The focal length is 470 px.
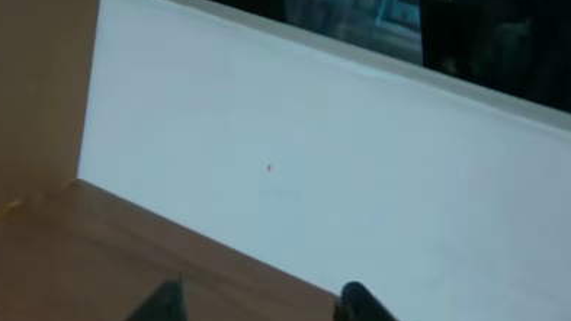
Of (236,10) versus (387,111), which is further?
(236,10)

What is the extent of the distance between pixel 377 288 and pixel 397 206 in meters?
0.139

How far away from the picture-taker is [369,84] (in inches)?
25.99

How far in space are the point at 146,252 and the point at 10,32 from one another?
36.9 centimetres

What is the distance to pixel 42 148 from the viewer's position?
2.436 ft

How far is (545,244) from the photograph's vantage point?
0.652 meters

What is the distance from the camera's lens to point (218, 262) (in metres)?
0.759

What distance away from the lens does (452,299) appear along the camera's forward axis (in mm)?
713

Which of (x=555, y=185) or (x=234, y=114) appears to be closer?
(x=555, y=185)

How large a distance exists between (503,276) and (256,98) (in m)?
0.435

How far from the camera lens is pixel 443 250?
696 millimetres

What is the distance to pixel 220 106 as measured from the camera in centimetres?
73.6

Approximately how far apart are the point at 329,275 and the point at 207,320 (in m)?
0.216

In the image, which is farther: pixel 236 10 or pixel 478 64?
pixel 236 10

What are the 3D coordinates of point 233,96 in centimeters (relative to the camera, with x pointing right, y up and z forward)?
(-8.1, 9.9, 72.5)

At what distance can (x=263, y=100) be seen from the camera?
0.713 meters

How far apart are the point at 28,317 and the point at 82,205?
0.845 ft

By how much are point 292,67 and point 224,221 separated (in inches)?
11.17

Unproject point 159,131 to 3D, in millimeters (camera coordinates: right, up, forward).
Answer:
(-212, 49, 781)

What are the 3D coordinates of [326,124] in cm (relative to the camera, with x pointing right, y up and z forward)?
(5.9, 5.4, 69.4)

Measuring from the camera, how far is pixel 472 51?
64.3 centimetres
